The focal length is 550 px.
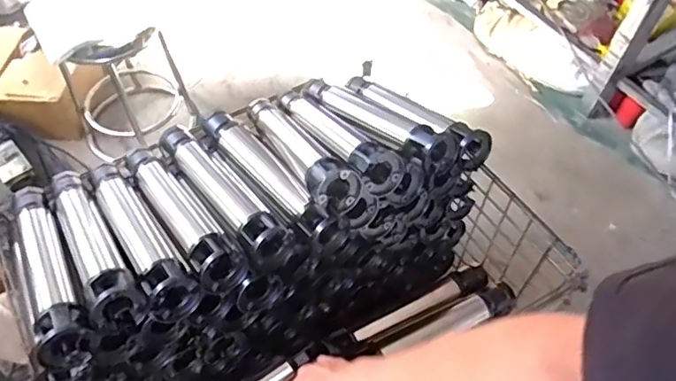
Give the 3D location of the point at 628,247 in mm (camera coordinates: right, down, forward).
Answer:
(934, 183, 1773)

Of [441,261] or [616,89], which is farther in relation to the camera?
[616,89]

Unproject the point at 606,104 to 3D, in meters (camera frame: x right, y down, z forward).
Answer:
(0.940, -0.299, 1.932)

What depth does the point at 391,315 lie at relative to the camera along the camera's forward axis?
3.749 feet

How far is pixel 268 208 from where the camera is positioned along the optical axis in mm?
904

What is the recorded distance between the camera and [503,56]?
227.5 centimetres

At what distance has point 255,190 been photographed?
3.058ft

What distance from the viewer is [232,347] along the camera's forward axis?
93.0cm

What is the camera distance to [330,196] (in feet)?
2.732

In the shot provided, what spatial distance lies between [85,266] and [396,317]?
61.6cm

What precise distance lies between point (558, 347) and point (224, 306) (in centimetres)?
56.6

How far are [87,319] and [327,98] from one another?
579 millimetres

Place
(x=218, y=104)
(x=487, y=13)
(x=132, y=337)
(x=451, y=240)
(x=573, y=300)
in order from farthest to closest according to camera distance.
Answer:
1. (x=487, y=13)
2. (x=218, y=104)
3. (x=451, y=240)
4. (x=573, y=300)
5. (x=132, y=337)

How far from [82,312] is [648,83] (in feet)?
6.281

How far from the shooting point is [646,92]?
1.916 metres

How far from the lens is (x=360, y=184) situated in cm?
84.3

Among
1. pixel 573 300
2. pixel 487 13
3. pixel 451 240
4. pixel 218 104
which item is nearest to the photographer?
pixel 573 300

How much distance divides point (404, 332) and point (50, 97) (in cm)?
145.9

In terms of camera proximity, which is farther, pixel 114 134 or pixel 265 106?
pixel 114 134

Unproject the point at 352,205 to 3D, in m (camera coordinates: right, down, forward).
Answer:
(0.023, 0.023, 0.858)

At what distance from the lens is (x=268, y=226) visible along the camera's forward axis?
0.834 meters

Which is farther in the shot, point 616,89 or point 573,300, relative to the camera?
point 616,89

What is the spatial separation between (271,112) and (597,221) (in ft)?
4.281
